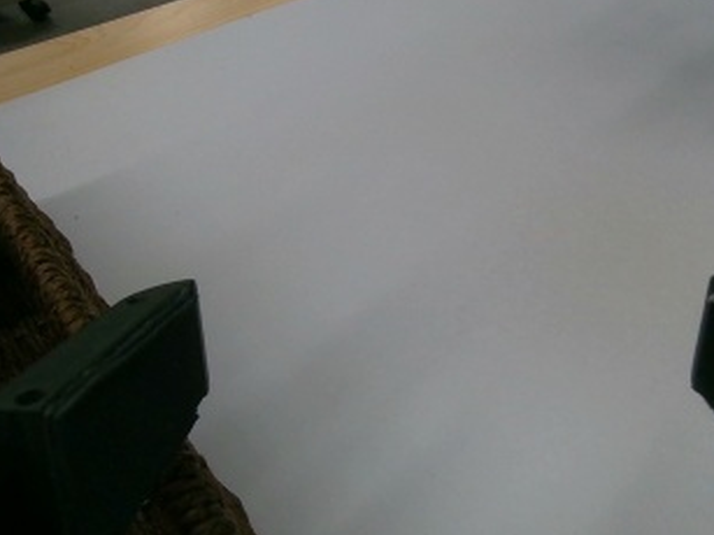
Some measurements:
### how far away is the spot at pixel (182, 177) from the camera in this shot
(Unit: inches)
12.3 in

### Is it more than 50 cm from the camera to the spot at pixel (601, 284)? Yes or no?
No

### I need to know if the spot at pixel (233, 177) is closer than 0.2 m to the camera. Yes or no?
No

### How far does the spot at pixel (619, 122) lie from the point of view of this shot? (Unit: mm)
353 mm

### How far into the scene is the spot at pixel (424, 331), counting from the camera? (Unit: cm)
25.0 cm

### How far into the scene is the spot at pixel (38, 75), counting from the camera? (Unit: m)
0.397 m

